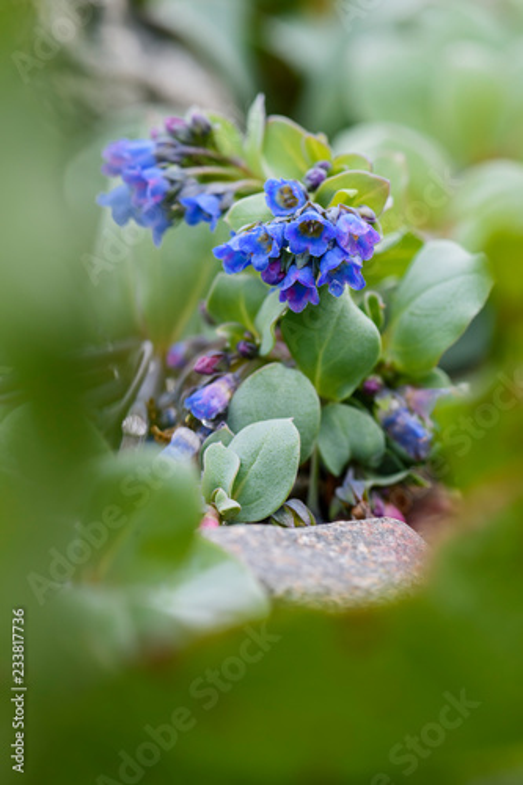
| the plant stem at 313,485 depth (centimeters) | 46 |
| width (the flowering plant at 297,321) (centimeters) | 12 |
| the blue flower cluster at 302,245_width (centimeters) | 5 |
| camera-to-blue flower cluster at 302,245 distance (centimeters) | 43 |
